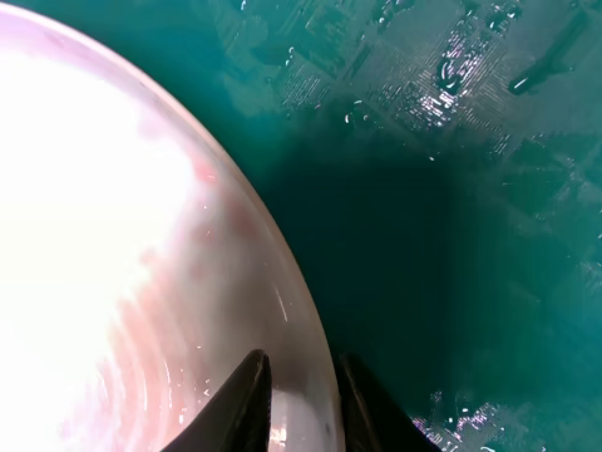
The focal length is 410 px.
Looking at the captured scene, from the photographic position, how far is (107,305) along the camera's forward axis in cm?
10.5

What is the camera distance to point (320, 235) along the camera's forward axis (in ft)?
0.310

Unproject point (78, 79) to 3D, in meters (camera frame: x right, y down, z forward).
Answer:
(-0.054, -0.035, 0.097)

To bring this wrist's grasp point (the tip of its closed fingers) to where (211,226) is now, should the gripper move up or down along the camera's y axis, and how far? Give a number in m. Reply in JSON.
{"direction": "up", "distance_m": 0.034}

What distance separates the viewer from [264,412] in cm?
8.6

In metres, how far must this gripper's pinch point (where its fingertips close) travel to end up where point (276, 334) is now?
0.011

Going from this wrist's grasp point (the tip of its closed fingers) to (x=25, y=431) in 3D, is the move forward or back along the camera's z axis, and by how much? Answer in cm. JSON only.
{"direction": "forward", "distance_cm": 2.1}

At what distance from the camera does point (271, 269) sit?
9.6 cm

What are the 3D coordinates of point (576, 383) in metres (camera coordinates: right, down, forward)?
(0.060, 0.034, 0.088)

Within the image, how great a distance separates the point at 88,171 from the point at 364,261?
0.071 meters

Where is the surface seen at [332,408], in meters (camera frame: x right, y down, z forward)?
(0.008, 0.043, 0.096)

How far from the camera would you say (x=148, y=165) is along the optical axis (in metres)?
0.097

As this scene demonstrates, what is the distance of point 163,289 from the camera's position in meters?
0.102

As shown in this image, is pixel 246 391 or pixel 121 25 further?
pixel 121 25

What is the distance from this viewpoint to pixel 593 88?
0.080 meters

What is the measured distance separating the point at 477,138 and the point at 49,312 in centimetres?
11.5

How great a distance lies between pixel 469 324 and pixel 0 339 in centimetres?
12.5

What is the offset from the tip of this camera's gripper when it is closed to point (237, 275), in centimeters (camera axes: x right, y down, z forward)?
(-1.5, -2.3, 0.2)

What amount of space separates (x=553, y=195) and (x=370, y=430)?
0.199ft

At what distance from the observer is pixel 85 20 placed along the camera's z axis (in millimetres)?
99

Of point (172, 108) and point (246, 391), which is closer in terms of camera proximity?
point (246, 391)

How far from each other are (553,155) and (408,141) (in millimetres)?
29

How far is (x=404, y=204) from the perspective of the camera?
0.295ft

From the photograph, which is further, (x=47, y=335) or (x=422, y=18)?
(x=47, y=335)

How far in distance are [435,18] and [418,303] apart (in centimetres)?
6.1
